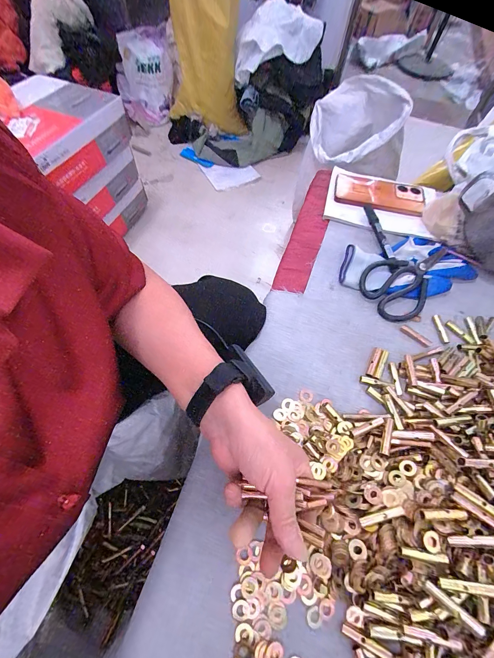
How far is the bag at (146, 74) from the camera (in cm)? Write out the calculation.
Opposite edges: (146, 26), (147, 128)
Physical size ≈ 36.5 cm
Size in pixels = √((147 − 146)² + (128 − 26)²) = 102 px
Focal length ≈ 290 px
Depth = focal length × physical size / size in pixels = 290 × 36.5 / 102 = 103.8 cm
